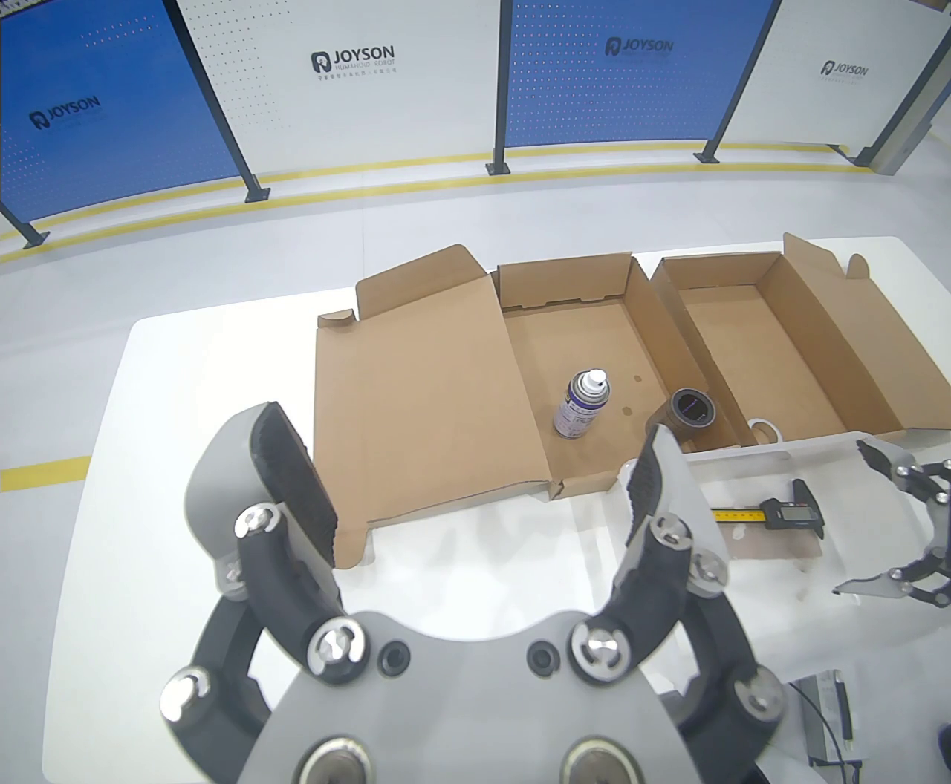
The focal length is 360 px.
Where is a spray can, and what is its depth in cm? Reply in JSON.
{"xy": [579, 405], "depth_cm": 38.3}
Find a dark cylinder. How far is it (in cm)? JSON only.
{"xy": [689, 413], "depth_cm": 41.1}
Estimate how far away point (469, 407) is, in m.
0.422
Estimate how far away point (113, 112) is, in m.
1.579
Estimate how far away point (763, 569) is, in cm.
38.0
